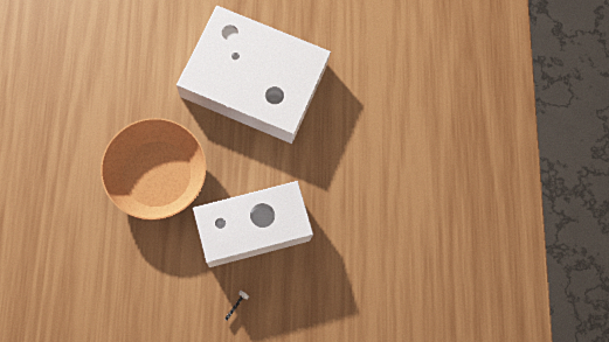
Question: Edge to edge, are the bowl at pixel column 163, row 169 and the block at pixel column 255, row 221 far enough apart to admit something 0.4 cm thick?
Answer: Yep

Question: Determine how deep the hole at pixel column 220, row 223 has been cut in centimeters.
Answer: About 0.8 cm

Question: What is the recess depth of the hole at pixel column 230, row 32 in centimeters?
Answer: About 0.4 cm

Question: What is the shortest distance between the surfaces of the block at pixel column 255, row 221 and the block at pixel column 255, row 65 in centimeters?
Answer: About 4.4 cm

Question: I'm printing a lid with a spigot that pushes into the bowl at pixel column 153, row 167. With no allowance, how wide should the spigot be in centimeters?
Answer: About 8.8 cm

